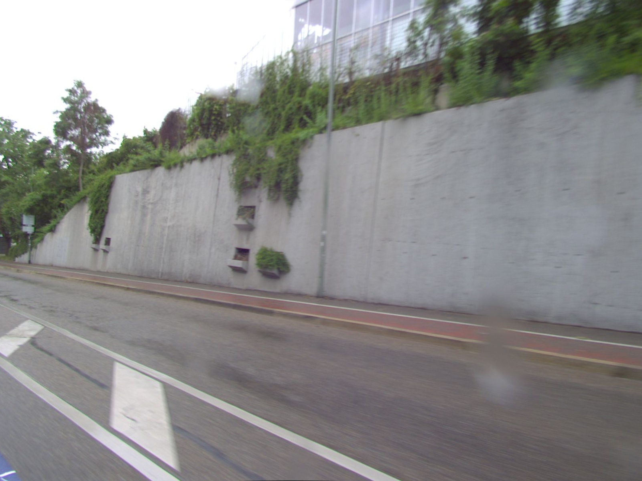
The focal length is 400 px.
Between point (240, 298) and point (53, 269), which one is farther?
point (53, 269)

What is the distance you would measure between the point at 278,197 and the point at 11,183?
139 ft

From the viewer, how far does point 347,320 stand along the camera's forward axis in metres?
10.1

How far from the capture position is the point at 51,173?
23731 mm

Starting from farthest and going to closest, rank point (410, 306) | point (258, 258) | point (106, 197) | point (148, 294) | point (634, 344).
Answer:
1. point (106, 197)
2. point (148, 294)
3. point (258, 258)
4. point (410, 306)
5. point (634, 344)

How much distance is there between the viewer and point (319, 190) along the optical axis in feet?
37.6

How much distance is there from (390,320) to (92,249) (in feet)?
67.2

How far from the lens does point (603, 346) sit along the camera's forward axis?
6.92 metres

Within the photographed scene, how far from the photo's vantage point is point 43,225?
3409 centimetres

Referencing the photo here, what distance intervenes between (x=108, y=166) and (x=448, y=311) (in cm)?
2833

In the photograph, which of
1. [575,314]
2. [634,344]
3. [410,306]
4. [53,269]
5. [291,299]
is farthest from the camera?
[53,269]

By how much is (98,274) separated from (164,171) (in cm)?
790

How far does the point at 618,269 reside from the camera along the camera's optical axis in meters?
6.97

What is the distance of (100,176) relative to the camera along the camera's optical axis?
31120mm

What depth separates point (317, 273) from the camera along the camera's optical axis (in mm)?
11097

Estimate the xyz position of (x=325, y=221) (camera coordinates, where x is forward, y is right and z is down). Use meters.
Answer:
(11.18, 0.11, -0.50)

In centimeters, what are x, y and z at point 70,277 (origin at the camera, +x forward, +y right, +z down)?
(2496, -1628, 232)

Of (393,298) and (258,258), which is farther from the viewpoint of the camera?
(258,258)

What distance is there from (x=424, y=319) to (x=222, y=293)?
7488mm

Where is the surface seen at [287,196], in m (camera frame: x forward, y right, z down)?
(11.98, -1.02, -1.30)

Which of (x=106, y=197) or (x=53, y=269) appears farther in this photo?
(x=53, y=269)

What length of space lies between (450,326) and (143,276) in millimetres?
14414

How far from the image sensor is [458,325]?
8.43 metres
